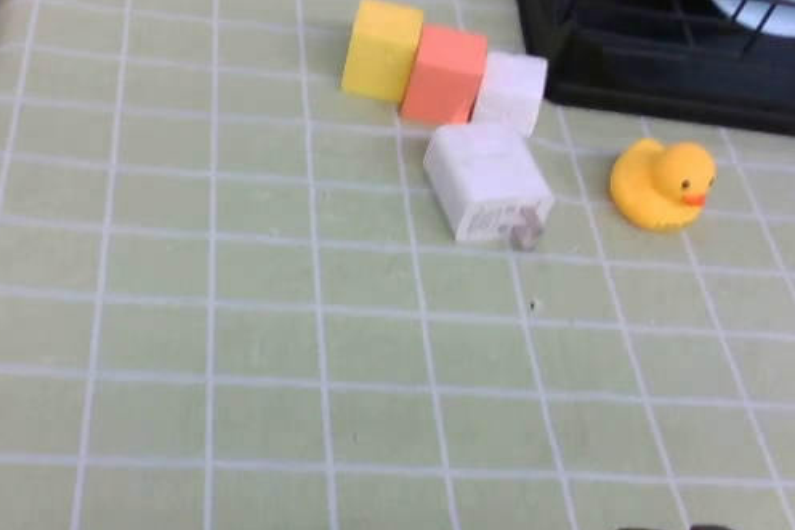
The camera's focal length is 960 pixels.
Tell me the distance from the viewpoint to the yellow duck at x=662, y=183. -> 48.6 cm
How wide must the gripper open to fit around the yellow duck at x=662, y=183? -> 4.8 cm
